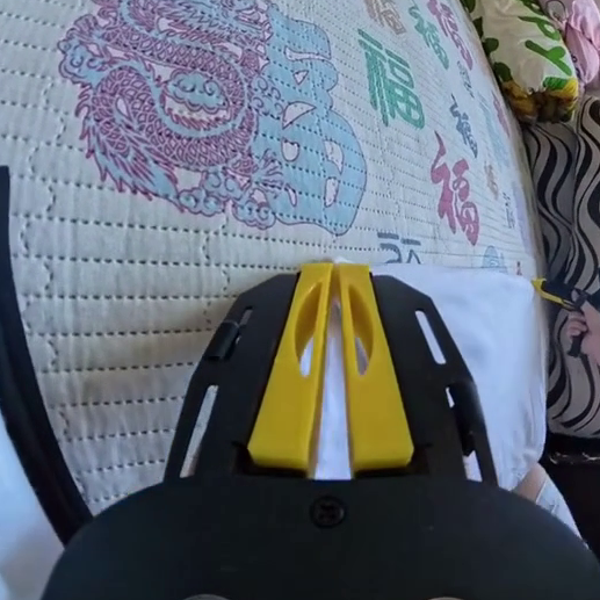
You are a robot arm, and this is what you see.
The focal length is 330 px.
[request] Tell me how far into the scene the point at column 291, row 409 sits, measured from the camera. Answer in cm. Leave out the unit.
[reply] 7.5
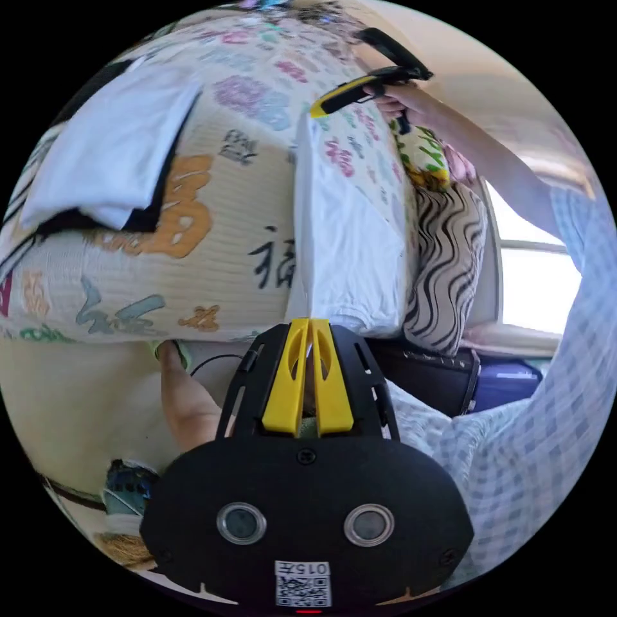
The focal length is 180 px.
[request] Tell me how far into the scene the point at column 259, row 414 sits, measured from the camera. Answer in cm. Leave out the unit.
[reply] 6.3
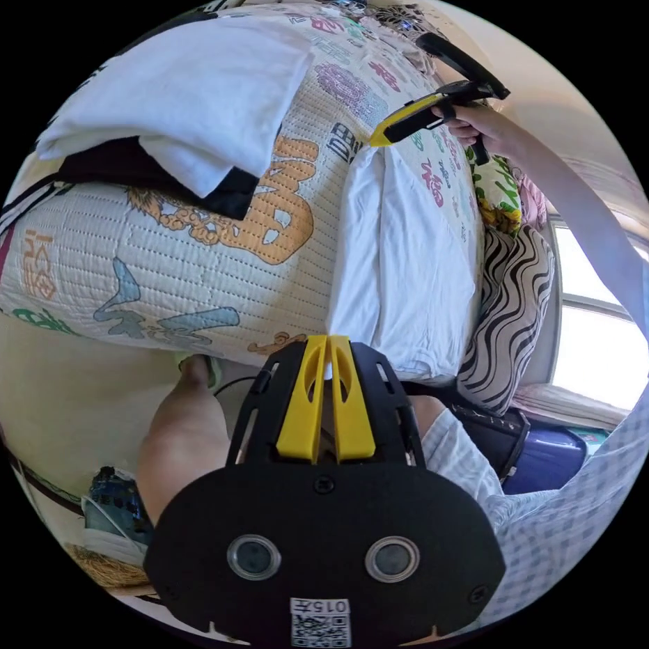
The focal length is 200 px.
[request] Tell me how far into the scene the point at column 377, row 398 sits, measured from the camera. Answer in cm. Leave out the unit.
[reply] 7.7
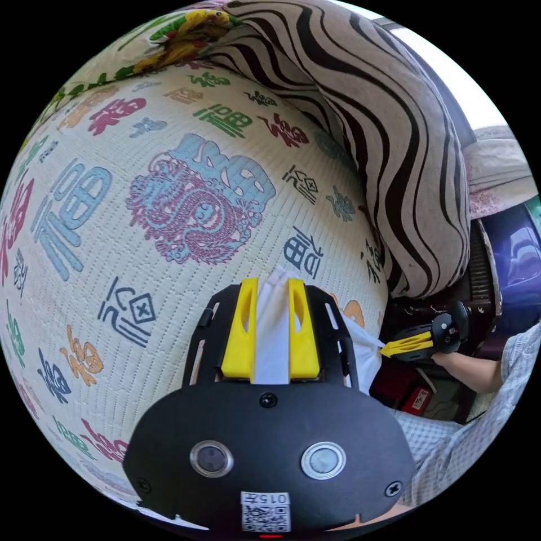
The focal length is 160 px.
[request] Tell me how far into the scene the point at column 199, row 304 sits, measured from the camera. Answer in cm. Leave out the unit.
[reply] 14.9
